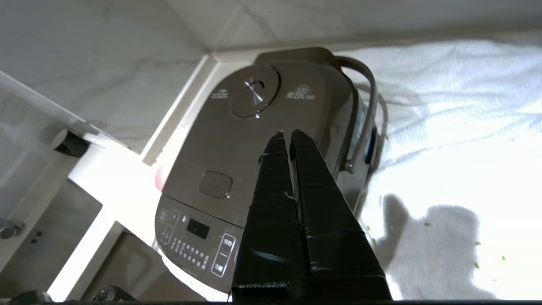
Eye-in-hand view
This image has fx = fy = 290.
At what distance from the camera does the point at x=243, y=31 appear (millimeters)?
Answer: I'd say 789 mm.
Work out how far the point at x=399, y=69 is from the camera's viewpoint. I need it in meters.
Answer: Looks like 0.550 m.
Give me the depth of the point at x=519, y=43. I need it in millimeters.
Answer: Maybe 452 mm.
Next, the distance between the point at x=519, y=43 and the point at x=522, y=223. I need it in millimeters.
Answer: Just about 288 mm.
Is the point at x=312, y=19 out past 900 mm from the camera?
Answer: no
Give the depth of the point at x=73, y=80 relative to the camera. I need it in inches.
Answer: Looks like 27.6 in.
